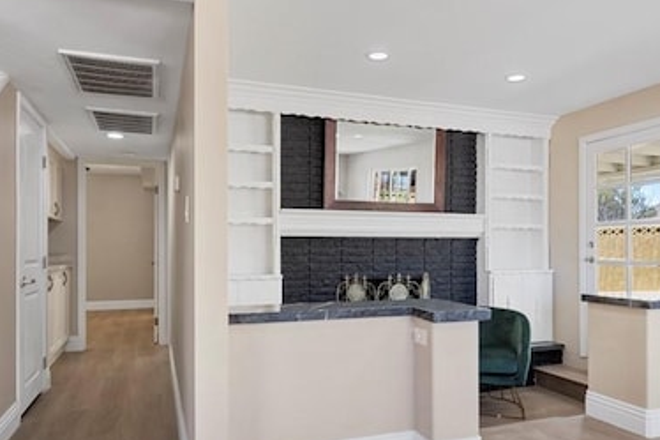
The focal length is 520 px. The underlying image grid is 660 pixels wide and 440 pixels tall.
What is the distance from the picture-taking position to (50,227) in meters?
5.72

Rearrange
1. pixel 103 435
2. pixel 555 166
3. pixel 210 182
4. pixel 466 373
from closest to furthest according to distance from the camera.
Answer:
pixel 210 182 < pixel 466 373 < pixel 103 435 < pixel 555 166

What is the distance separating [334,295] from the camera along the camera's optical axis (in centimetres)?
442

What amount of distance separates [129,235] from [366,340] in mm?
7439

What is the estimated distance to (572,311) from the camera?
15.2 ft

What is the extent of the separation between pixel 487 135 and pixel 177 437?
11.8ft

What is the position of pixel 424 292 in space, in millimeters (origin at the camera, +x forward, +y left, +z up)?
(4481, -835, -644)

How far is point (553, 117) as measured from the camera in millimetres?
4905

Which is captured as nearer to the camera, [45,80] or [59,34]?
[59,34]

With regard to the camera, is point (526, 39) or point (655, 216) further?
point (655, 216)

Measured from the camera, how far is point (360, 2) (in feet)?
8.82

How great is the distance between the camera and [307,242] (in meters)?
4.38

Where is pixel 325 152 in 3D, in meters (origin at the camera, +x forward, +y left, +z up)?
(4.32, 0.03, 0.55)

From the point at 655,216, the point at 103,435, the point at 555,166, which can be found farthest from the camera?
the point at 555,166

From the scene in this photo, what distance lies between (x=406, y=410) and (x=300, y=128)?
2.54 metres

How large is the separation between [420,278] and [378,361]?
2158 millimetres

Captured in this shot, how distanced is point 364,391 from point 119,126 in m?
3.07

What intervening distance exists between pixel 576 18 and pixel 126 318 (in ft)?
23.7

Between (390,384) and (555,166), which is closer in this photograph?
(390,384)

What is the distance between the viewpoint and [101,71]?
3.02m

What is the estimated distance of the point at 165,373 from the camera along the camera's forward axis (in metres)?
4.57

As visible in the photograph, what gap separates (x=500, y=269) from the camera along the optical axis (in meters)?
4.79

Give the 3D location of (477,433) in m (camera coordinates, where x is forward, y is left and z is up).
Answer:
(2.50, -0.74, -1.07)
